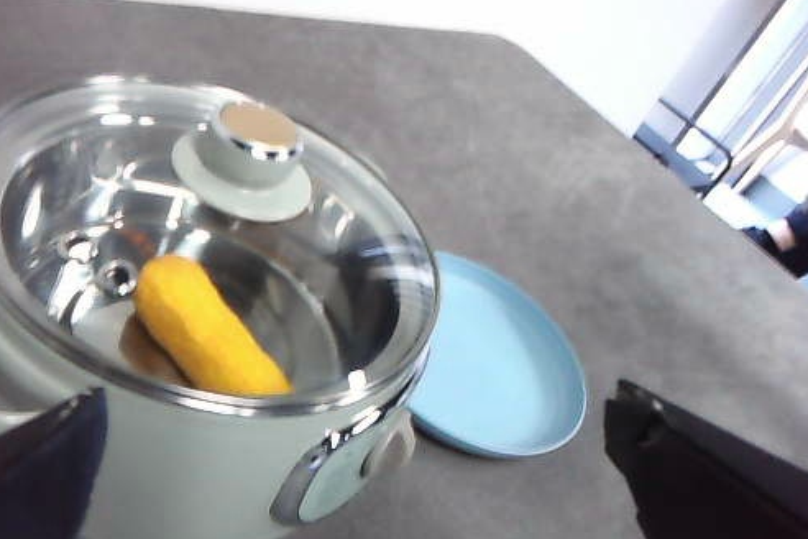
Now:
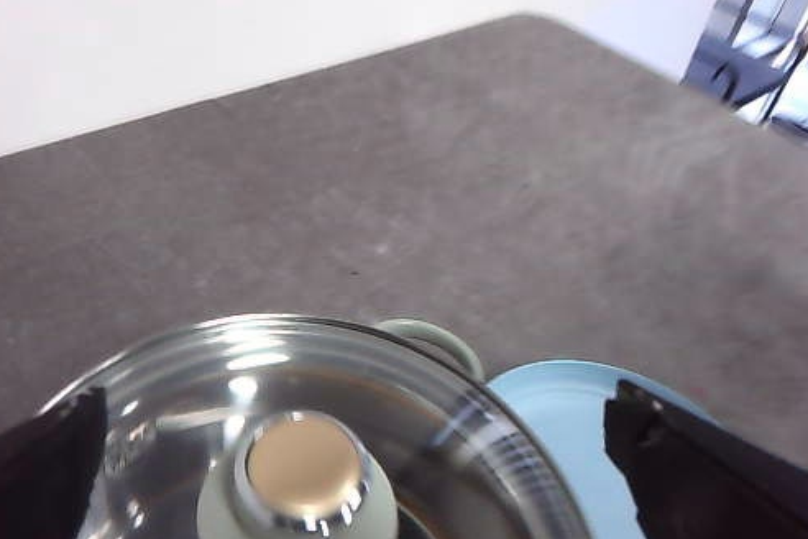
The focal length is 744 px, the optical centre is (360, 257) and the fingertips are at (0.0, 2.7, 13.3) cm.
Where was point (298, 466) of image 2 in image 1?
[255, 127]
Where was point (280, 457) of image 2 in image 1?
[244, 119]
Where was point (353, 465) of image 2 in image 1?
[291, 140]
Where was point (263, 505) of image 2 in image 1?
[227, 136]
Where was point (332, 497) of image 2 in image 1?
[273, 146]
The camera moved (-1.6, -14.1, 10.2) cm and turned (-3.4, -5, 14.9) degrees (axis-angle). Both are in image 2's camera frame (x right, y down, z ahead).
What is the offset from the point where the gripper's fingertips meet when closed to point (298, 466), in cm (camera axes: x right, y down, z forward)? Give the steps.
Match in image 1: (255, 127)
Lens distortion: small
Corrected for the turn = (255, 127) rotated by (3.4, 5, -14.9) degrees = (284, 106)
Parallax in y = 106 - 466 = -360 px
Pixels from centre = 106 - 257 = -151 px
Depth = (focal length * move down - pixels from centre * move ahead) / parallax = (744 * (-14.1) - (-151) * 10.2) / (-360) = (-10490.4 - (-1540.2)) / (-360) = -8950.2 / (-360) = 24.9 cm
Right of the camera = (x - centre x) * depth / focal length = (298 - 360) * 24.9 / 744 = -2.1 cm
Down from the camera = (y - centre y) * depth / focal length = (466 - 257) * 24.9 / 744 = 7.0 cm
From the fingertips = (right, down, depth) - fingertips = (-2.1, 7.0, 24.9) - (0.0, 2.7, 13.3) = (-2.1, 4.3, 11.6) cm
Is that point where the fingertips would close? no
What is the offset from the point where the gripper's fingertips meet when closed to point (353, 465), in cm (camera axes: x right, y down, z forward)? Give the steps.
Match in image 1: (291, 140)
Lens distortion: small
Corrected for the turn = (291, 140) rotated by (3.4, 5, -14.9) degrees = (321, 109)
Parallax in y = 109 - 465 = -356 px
Pixels from centre = 109 - 257 = -148 px
Depth = (focal length * move down - pixels from centre * move ahead) / parallax = (744 * (-14.1) - (-148) * 10.2) / (-356) = (-10490.4 - (-1509.6)) / (-356) = -8980.8 / (-356) = 25.2 cm
Right of the camera = (x - centre x) * depth / focal length = (353 - 360) * 25.2 / 744 = -0.2 cm
Down from the camera = (y - centre y) * depth / focal length = (465 - 257) * 25.2 / 744 = 7.0 cm
From the fingertips = (right, down, depth) - fingertips = (-0.2, 7.0, 25.2) - (0.0, 2.7, 13.3) = (-0.2, 4.3, 11.9) cm
Is that point where the fingertips would close? no
